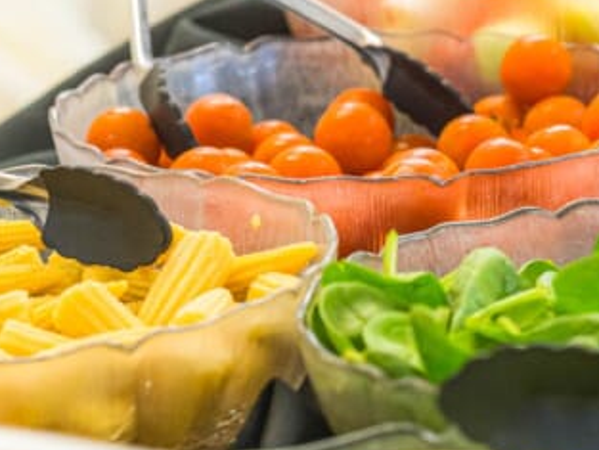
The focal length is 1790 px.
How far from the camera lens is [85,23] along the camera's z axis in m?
1.75

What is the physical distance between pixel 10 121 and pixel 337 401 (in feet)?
1.92

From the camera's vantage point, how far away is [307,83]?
114 centimetres

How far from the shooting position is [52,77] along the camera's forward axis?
1634 millimetres

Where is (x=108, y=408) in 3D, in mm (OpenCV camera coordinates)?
(-72, 70, 683)

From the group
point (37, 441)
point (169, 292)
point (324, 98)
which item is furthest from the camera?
point (324, 98)

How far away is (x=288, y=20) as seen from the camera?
1.37 metres

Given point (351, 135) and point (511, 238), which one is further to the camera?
point (351, 135)

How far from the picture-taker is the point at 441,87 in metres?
1.06

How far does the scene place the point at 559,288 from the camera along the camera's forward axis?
0.68m

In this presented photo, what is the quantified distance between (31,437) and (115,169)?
18.5 inches

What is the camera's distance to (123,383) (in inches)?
26.9

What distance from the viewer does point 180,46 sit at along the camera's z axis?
1.35 meters

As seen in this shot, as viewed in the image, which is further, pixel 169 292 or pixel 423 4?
pixel 423 4

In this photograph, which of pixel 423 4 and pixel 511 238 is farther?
pixel 423 4

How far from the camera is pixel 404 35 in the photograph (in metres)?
1.13

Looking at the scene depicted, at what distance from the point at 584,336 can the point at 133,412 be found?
0.18 m

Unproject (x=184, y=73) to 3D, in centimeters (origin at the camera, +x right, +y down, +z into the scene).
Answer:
(-7, -9, 111)

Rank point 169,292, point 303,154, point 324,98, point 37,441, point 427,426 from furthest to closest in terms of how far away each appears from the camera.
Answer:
point 324,98 > point 303,154 > point 169,292 > point 427,426 > point 37,441

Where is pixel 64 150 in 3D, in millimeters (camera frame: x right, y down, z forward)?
(-130, -41, 1002)

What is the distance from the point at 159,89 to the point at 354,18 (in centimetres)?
28

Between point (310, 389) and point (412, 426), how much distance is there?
0.14 m

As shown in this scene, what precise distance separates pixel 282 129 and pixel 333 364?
14.2 inches
